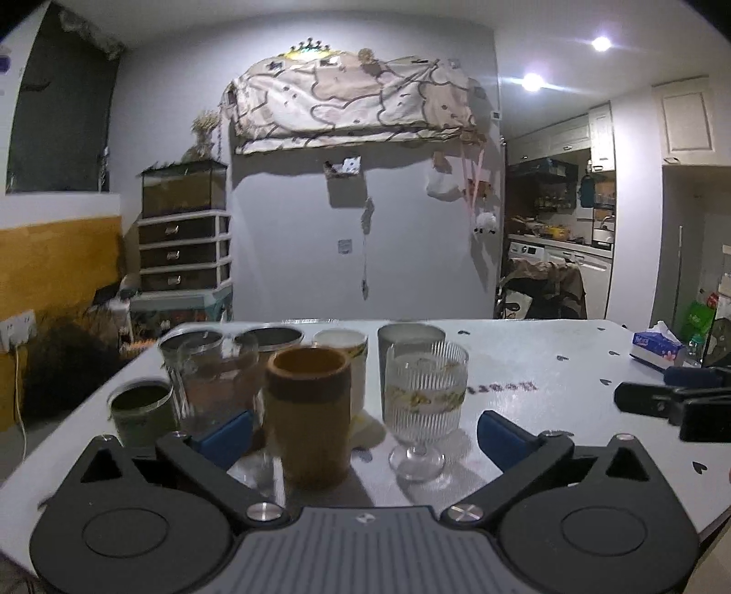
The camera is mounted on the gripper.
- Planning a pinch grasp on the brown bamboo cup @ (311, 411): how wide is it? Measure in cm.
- 7.8cm
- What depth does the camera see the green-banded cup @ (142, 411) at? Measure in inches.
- 10.3in
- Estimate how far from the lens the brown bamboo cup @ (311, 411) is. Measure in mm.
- 266mm
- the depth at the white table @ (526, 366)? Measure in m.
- 0.560m
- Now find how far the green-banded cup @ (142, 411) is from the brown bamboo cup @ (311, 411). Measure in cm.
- 16.3cm
